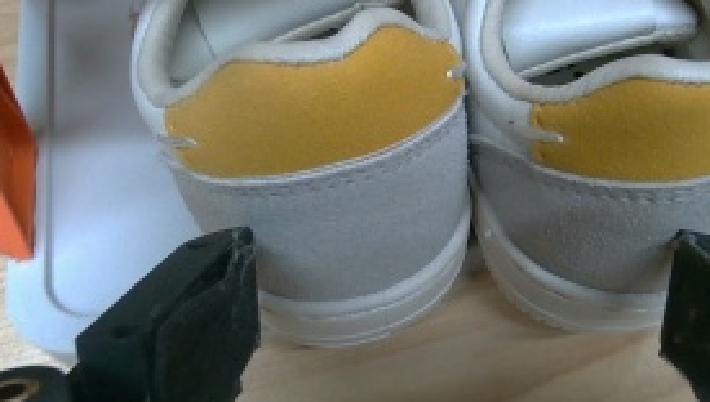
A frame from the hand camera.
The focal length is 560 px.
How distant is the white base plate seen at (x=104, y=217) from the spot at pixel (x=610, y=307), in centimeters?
13.0 centimeters
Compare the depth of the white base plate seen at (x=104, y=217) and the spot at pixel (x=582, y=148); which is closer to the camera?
The spot at pixel (x=582, y=148)
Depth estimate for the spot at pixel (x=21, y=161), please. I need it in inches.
6.2 inches
